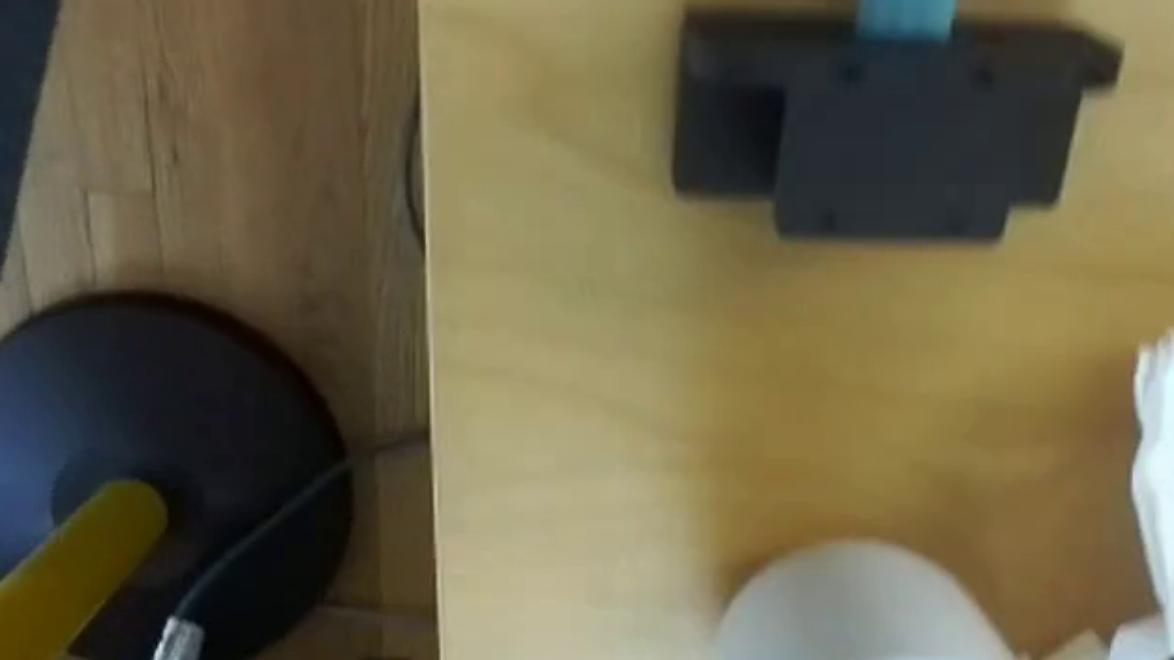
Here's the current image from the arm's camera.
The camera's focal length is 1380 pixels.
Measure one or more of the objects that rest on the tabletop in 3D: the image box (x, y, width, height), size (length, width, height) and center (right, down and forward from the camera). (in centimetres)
black plastic part: [673, 13, 448, 229], [9.7, 4.8, 4.7], [7.0, -5.0, 35.3] cm

